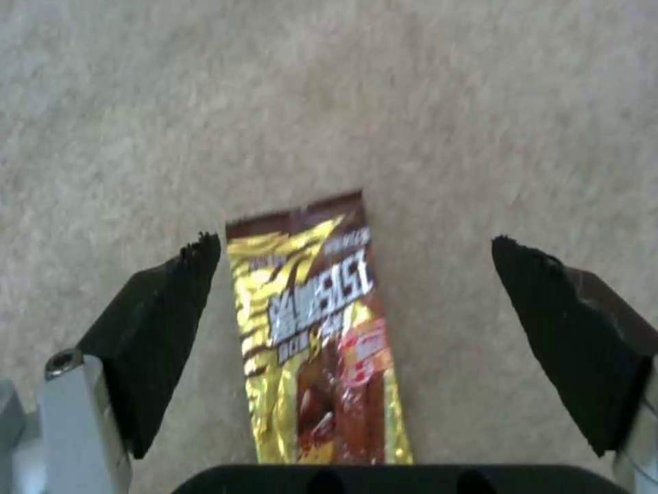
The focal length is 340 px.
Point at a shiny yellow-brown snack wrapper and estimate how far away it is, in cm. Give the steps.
Location: (321, 383)
Edges: (242, 353), (386, 327)
Apparent size = sqrt((386 - 242)^2 + (353 - 327)^2) = 146 px
True size: about 7.3 cm
Depth = focal length * true size / apparent size = 340 * 7.3 / 146 = 17.0 cm
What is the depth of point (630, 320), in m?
0.08
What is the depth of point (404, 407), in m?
0.18
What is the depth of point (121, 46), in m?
0.25
